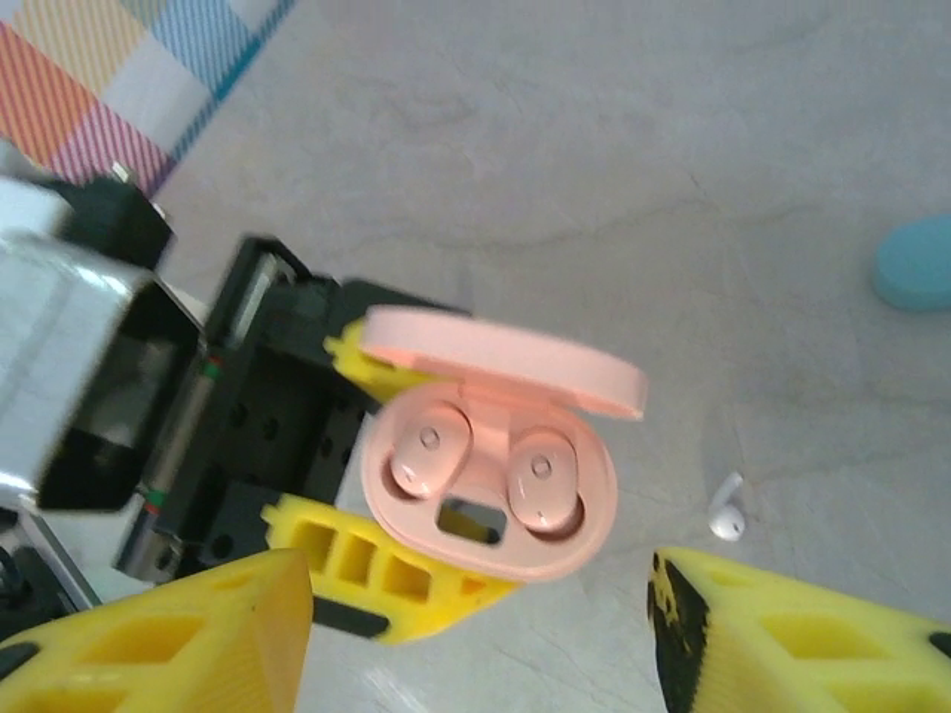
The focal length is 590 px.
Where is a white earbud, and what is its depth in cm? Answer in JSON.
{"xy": [728, 523], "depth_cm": 27.2}
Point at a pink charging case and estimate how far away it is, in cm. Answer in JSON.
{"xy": [486, 437], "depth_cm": 13.3}
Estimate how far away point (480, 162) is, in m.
0.437
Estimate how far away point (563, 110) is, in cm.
42.3
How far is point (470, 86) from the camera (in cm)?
47.4
